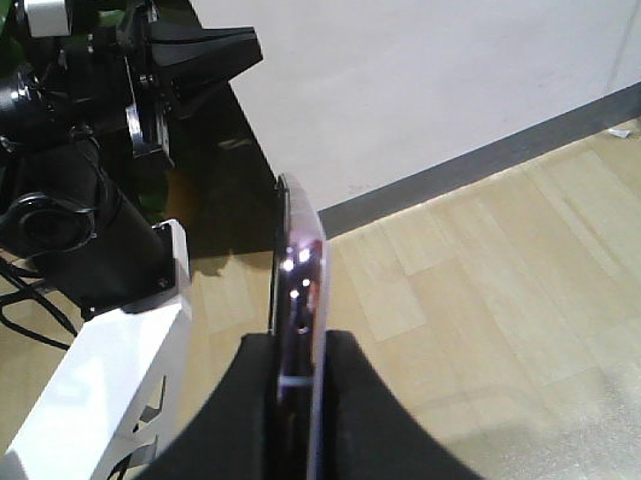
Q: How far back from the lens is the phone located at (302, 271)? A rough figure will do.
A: approx. 10cm
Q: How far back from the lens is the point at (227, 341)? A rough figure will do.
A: approx. 143cm
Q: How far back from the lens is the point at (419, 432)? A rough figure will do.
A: approx. 8cm
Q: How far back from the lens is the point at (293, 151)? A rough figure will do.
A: approx. 129cm
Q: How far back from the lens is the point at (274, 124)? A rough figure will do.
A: approx. 122cm
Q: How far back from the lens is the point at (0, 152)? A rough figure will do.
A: approx. 38cm
